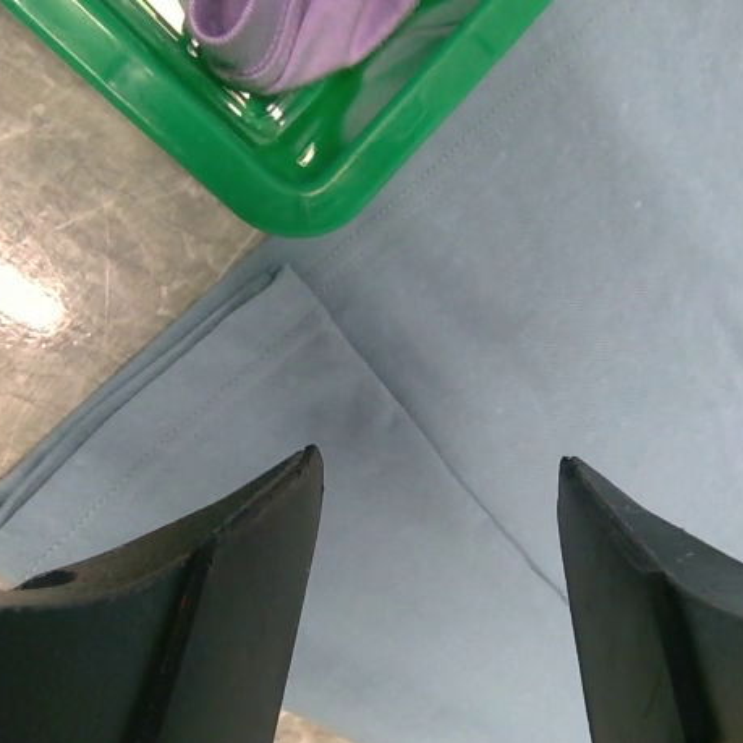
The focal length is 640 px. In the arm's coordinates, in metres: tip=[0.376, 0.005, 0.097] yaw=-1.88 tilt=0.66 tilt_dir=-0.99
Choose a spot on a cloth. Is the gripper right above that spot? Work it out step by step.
Cloth: at (662, 263)
Going straight down, the gripper lands at: (344, 360)
Gap right in the picture ≈ 0.134 m
Gap up in the picture ≈ 0.024 m
Picture right, in the arm's axes = (cos(yaw), sin(yaw)) = (cos(-1.88), sin(-1.88)) = (-0.304, -0.953)
Picture up, in the arm's axes = (-sin(yaw), cos(yaw)) = (0.953, -0.304)
Move = gap right × picture right + gap up × picture up = 0.134 × (-0.304, -0.953) + 0.024 × (0.953, -0.304) = (-0.018, -0.135) m
Goal = tip + move = (0.376, 0.005) + (-0.018, -0.135) = (0.358, -0.130) m
Distance to move = √((-0.018)² + (-0.135)²) = 0.136 m
Lined up (within 0.02 m)? 0.136 ≥ 0.02, so no
